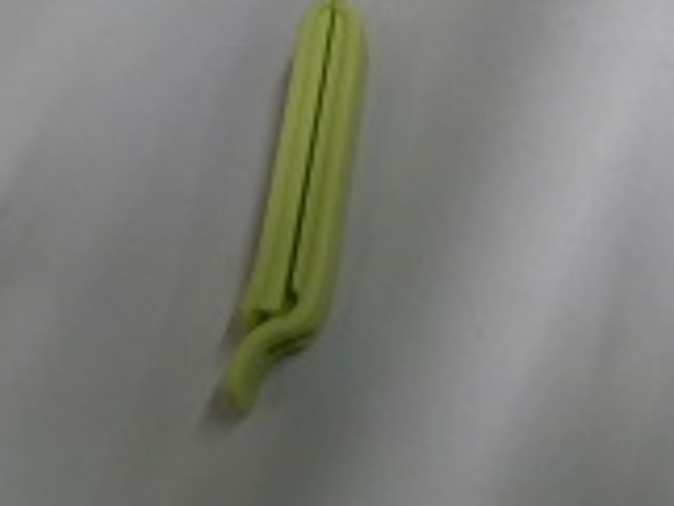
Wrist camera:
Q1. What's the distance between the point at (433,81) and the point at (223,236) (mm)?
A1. 44

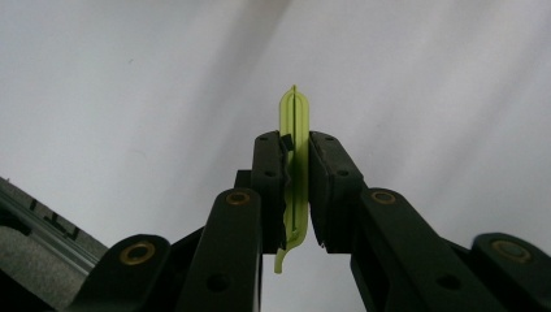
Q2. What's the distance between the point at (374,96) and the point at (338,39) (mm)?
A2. 45

